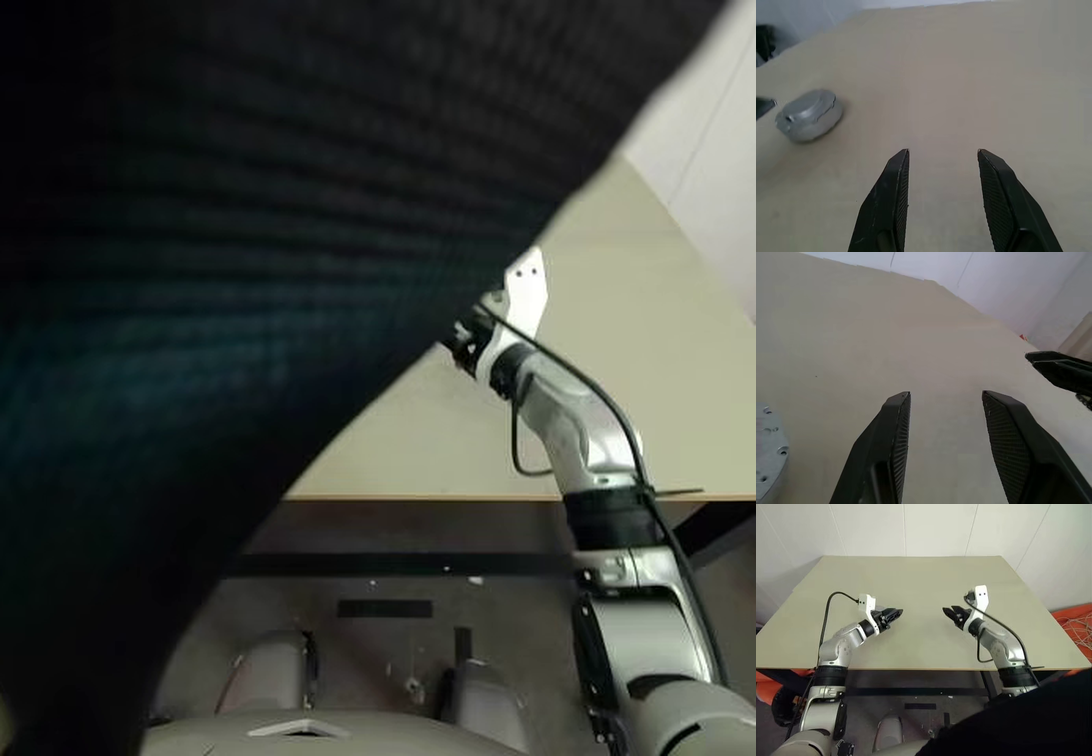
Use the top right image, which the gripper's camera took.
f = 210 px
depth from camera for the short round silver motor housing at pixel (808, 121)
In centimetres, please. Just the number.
27.1

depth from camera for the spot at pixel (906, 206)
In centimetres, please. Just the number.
8.5

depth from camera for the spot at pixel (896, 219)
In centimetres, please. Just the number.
6.3

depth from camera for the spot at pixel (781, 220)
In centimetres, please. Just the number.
19.9

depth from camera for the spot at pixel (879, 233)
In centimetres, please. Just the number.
5.8

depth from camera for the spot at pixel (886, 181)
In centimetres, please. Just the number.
7.5

